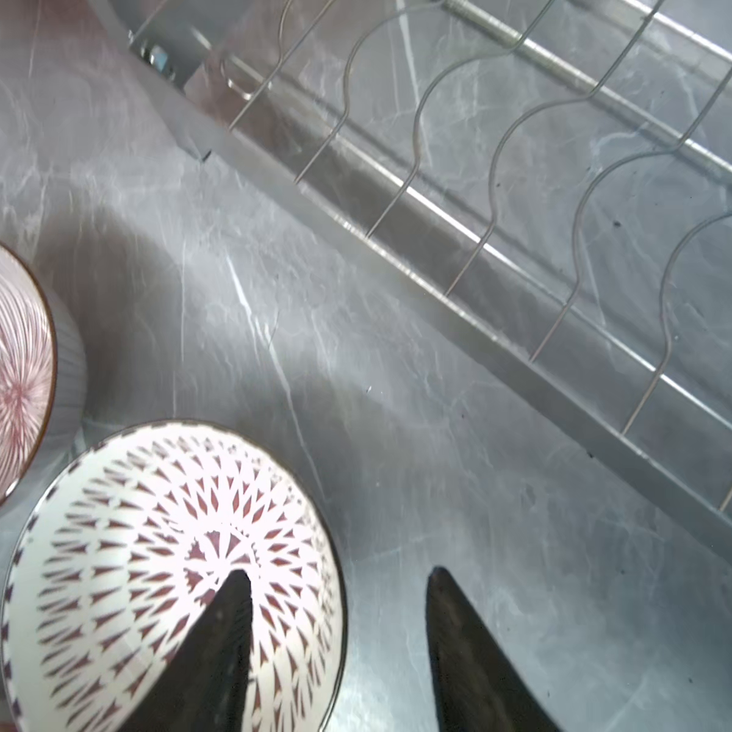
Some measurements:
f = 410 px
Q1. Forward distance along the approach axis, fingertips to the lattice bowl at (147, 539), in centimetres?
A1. about 6.1cm

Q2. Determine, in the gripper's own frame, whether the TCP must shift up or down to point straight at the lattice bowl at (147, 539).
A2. down

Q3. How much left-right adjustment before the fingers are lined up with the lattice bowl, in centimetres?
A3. left 8.3cm

